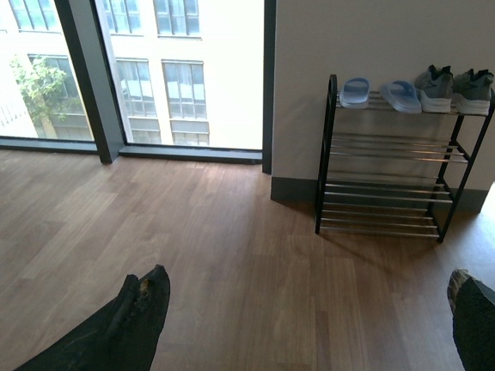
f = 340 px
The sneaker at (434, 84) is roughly 10.4 centimetres across.
